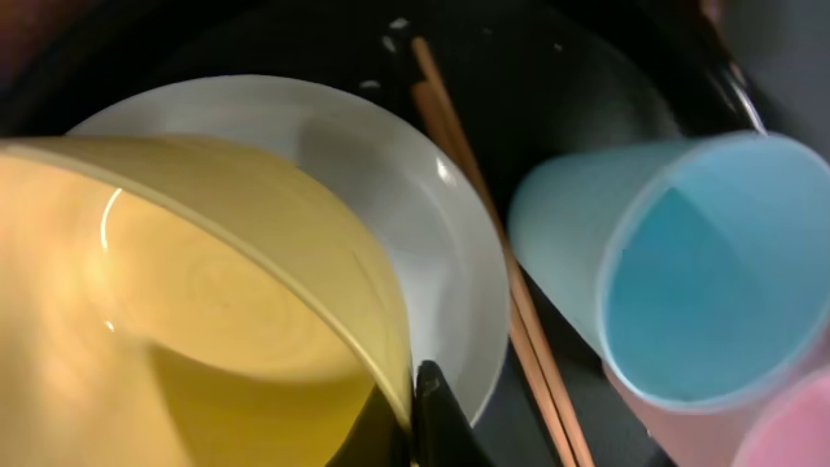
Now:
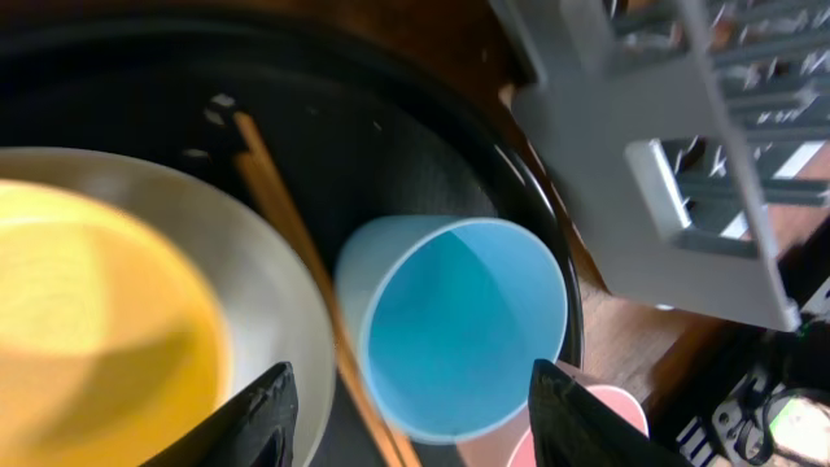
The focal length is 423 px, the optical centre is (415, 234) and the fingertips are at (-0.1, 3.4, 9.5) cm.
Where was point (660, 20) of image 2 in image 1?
out of view
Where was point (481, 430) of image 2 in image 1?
[717, 397]
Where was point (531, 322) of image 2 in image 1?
[787, 278]
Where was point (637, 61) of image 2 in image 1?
out of view
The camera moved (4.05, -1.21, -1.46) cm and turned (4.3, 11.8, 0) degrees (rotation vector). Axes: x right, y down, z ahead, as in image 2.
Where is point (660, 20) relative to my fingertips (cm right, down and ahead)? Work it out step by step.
Same point in image 1: out of view, so can't triangulate
Estimated depth ≈ 14.6 cm
Right of the camera ≈ 8.6 cm
Down from the camera ≈ -7.5 cm
From the fingertips = (right, down, depth) - fingertips = (8.6, -7.5, 14.6) - (-0.1, 3.4, 9.5) = (8.7, -10.9, 5.1) cm
Between the fingers? no
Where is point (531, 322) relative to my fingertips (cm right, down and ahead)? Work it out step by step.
Same point in image 1: (787, 278)
Lens distortion: small
With the camera's turn undone = (787, 278) rotated by (-4.3, -11.8, 0) degrees = (657, 302)
Disparity in x = 657 - 531 = 126 px
Pixels from centre = 657 - 415 = 242 px
Depth = (focal length × move right - pixels from centre × move ahead) / disparity = (423 × 4.05 - 242 × (-1.46)) / 126 = (1713.15 - (-353.32)) / 126 = 2066.47 / 126 = 16.4 cm
Right of the camera = (x - centre x) × depth / focal length = (531 - 415) × 16.4 / 423 = 4.5 cm
Down from the camera = (y - centre y) × depth / focal length = (322 - 234) × 16.4 / 423 = 3.4 cm
From the fingertips = (right, down, depth) - fingertips = (4.5, 3.4, 16.4) - (-0.1, 3.4, 9.5) = (4.6, 0.0, 6.9) cm
Between the fingers? no
